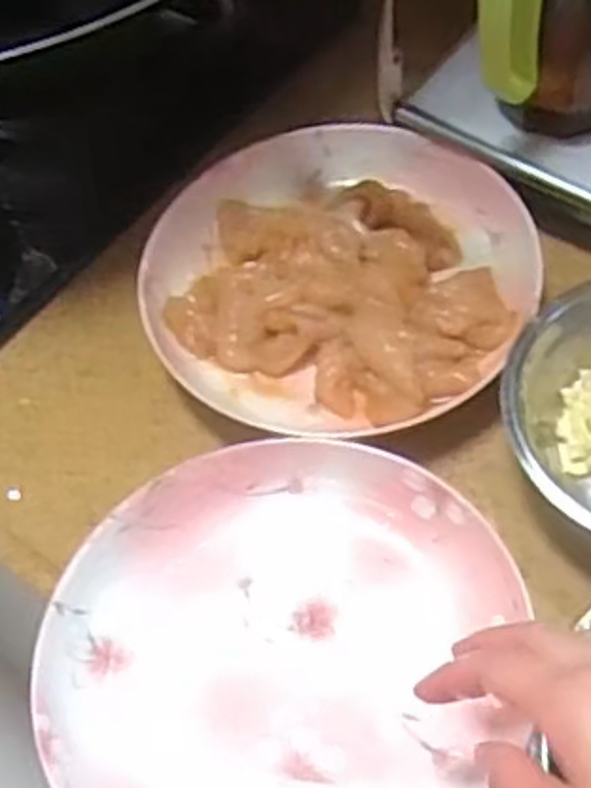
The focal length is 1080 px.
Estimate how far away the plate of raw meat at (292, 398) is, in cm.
59.0
